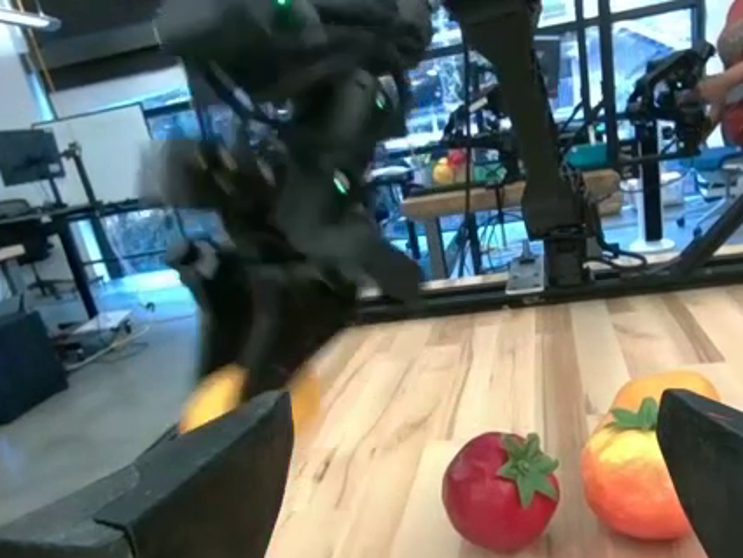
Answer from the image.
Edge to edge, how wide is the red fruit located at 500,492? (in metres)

0.066 meters

